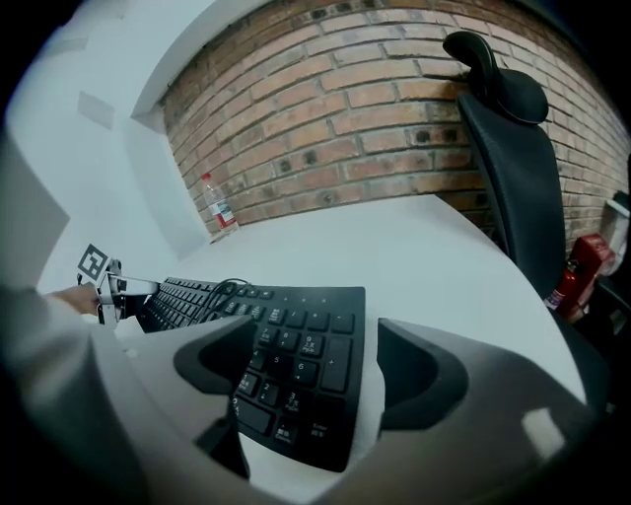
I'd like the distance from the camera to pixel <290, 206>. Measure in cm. about 45.5 cm
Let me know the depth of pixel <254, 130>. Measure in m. about 0.348 m
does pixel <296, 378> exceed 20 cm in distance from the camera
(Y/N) N
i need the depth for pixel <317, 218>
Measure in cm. about 37.6 cm
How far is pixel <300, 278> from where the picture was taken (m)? about 0.196 m
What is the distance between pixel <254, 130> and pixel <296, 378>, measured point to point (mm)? about 524 mm
